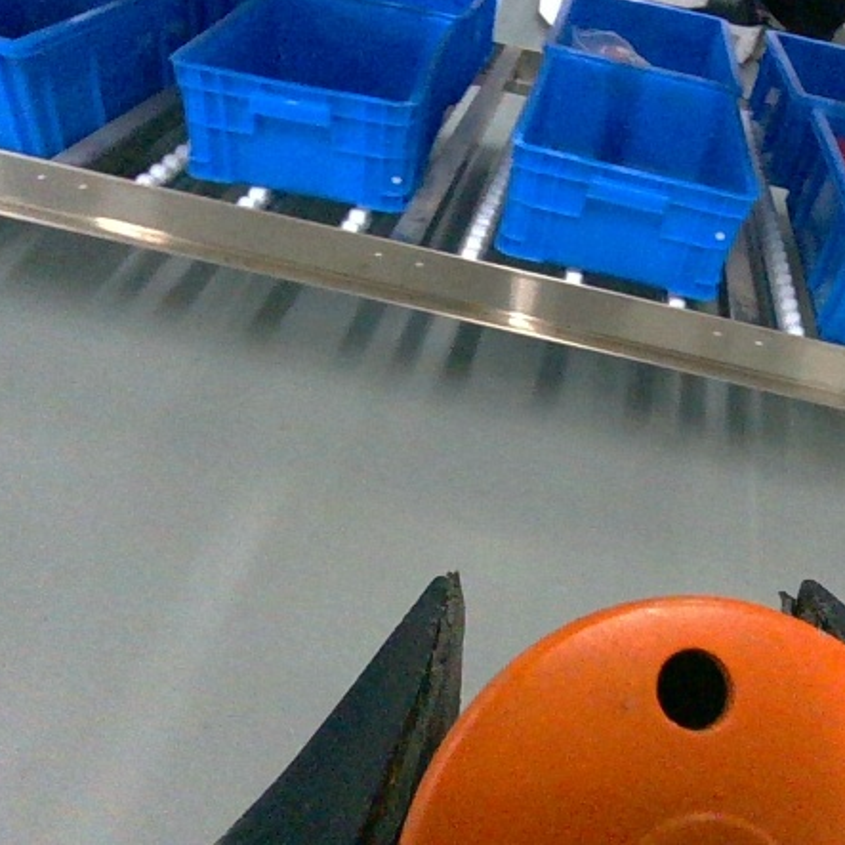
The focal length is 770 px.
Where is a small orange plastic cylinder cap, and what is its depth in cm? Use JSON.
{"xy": [685, 720], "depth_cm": 6.5}
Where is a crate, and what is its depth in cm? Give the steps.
Location: (634, 185)
Edges: (514, 146), (751, 202)
Span in the image = √((751 − 514)² + (202 − 146)²) = 244 px
Real span ≈ 31.2 cm
Distance from the camera = focal length × real span ÷ span in the image = 770 × 31.2 ÷ 244 = 98.5 cm
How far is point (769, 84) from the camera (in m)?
1.570
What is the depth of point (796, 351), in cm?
104.2
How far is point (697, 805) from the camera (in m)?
0.062
